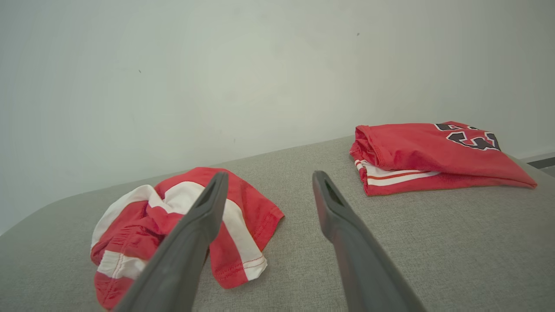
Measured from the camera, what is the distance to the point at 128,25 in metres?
0.506

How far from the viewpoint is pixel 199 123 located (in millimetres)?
616

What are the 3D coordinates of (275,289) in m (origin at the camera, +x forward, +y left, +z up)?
(0.202, 0.003, -0.113)

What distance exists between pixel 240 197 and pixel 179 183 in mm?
68

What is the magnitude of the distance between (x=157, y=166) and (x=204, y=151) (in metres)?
0.171

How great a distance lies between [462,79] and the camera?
0.561m

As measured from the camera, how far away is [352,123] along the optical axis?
61.6cm

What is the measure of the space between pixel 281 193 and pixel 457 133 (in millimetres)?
286

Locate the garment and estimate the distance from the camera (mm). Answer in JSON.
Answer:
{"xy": [163, 219], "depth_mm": 204}

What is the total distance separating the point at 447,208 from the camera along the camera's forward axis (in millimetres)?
239

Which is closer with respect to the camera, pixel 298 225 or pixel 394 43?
pixel 298 225

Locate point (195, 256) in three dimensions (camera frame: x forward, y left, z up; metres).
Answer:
(0.070, 0.028, -0.028)

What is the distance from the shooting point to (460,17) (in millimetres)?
497

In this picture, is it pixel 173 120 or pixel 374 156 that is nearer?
pixel 374 156

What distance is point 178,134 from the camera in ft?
2.069

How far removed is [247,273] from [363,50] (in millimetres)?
583

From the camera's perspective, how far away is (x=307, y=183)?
0.331m

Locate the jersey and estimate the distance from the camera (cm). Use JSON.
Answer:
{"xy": [433, 156], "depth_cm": 26.8}

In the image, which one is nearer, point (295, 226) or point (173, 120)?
point (295, 226)
